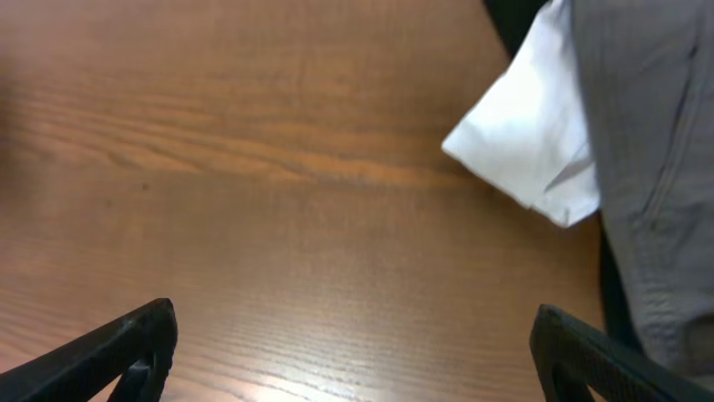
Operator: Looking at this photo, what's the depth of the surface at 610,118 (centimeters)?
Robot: roughly 23.2 cm
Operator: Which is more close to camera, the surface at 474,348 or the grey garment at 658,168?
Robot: the grey garment at 658,168
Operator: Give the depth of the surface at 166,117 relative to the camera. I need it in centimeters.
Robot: roughly 33.8 cm
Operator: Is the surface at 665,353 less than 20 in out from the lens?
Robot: yep
